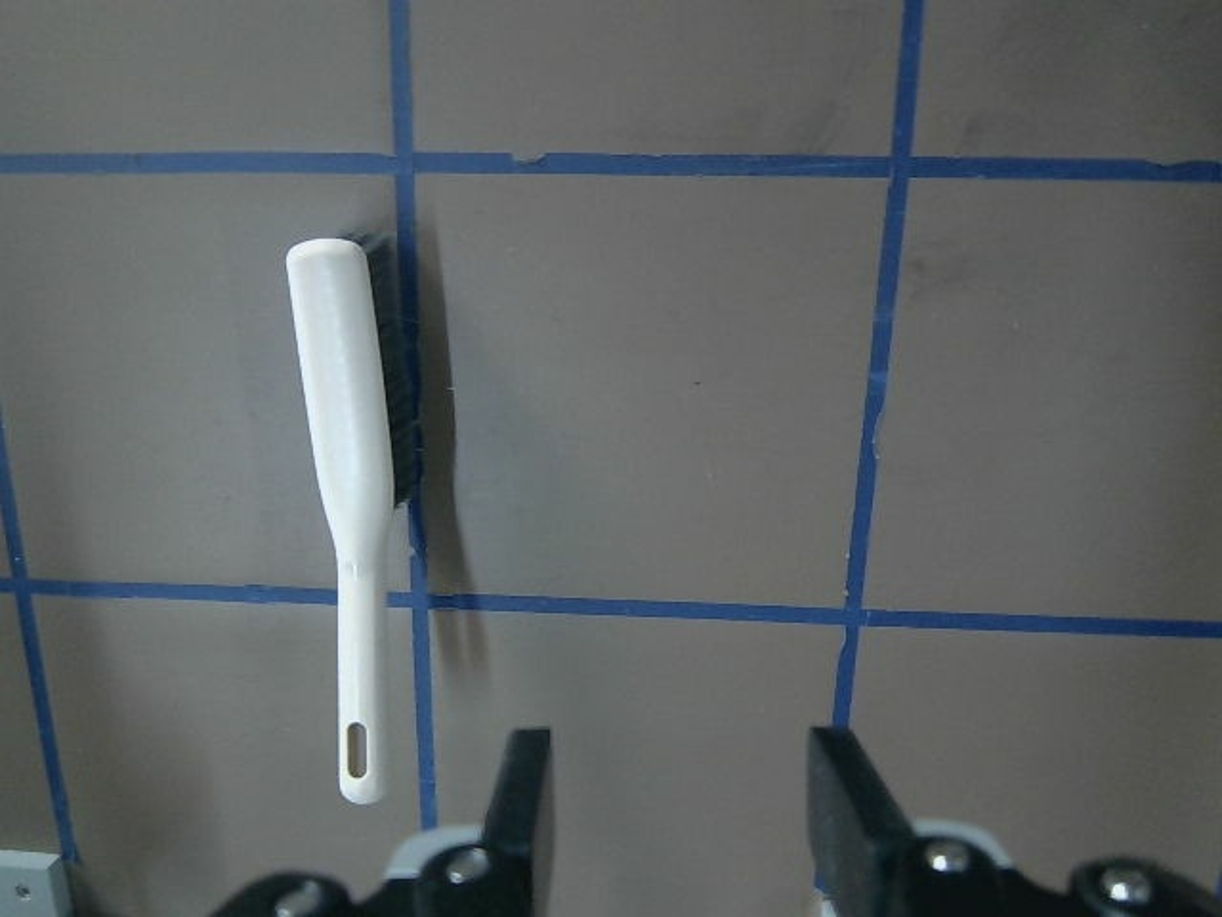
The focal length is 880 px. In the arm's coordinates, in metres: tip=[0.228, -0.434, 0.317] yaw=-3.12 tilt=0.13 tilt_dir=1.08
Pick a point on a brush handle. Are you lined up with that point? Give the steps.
Brush handle: pixel (329, 268)
Spot straight below the gripper: (678, 443)
Error right in the image ~ -0.158 m
Error up in the image ~ 0.093 m
Image right, in the arm's axes = (cos(yaw), sin(yaw)) = (cos(-3.12), sin(-3.12)) = (-1.000, -0.022)
Image up, in the arm's axes = (-sin(yaw), cos(yaw)) = (0.022, -1.000)
Move = error right * image right + error up * image up = -0.158 * (-1.000, -0.022) + 0.093 * (0.022, -1.000) = (0.160, -0.090) m
New position = tip + move = (0.228, -0.434) + (0.160, -0.090) = (0.388, -0.524) m
Distance to move = sqrt(0.160**2 + (-0.090)**2) = 0.184 m
Lined up (within 0.02 m)? 0.184 >= 0.02, so no
